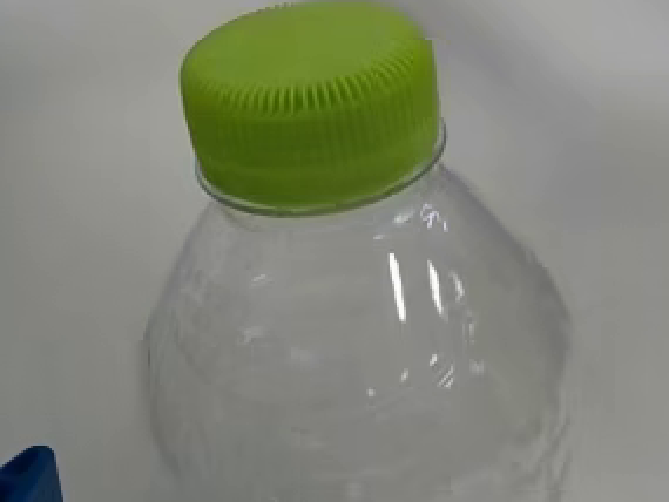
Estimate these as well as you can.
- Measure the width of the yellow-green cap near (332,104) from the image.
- around 2.9 centimeters
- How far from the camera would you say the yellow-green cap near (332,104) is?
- around 10.2 centimeters
